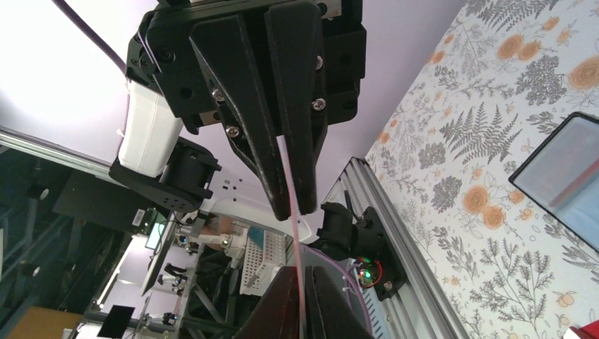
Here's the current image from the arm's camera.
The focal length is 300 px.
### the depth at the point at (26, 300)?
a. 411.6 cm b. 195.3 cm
a.

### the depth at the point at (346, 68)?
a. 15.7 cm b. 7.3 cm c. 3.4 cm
a.

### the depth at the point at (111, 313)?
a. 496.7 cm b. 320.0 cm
b.

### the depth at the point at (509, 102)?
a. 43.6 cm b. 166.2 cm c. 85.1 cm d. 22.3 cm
a.

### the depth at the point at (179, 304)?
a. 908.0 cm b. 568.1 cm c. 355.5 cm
c.

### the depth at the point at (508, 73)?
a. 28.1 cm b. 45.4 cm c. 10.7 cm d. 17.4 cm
b.

